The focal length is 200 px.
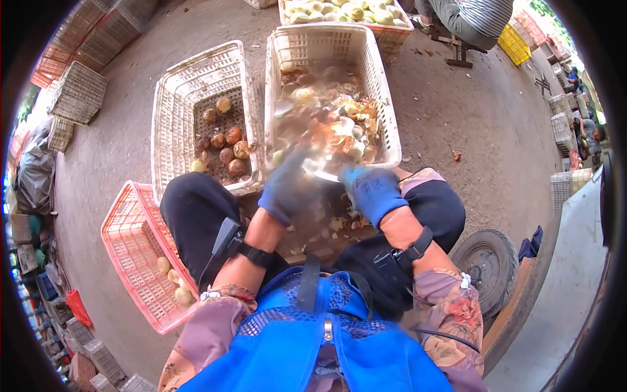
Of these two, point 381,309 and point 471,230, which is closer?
point 381,309

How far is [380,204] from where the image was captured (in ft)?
1.043

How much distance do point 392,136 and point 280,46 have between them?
0.490 m

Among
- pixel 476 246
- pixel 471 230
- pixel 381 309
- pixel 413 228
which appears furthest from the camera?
pixel 471 230

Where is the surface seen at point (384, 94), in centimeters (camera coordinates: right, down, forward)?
(20.5, -29.2, 47.3)

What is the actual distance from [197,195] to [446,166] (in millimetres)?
907

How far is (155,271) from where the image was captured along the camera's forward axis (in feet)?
2.153

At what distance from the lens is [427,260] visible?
268 millimetres

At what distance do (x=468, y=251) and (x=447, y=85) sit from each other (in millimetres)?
792

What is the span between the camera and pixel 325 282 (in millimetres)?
342

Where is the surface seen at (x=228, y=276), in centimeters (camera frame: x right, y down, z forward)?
(-14.1, 13.1, 30.7)

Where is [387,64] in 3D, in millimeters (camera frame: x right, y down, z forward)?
(342, -605, 695)

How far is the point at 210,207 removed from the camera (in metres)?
0.341

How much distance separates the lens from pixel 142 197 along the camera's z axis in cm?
48.6

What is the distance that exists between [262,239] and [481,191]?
99.4cm

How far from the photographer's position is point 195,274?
32.5cm

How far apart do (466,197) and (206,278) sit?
1.006 metres

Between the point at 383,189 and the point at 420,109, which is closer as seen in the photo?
the point at 383,189

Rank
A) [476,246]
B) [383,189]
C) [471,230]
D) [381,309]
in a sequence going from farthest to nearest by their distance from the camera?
[471,230] → [476,246] → [381,309] → [383,189]

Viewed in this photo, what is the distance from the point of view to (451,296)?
231 millimetres

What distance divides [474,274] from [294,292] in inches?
27.79

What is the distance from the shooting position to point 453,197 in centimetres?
32.2
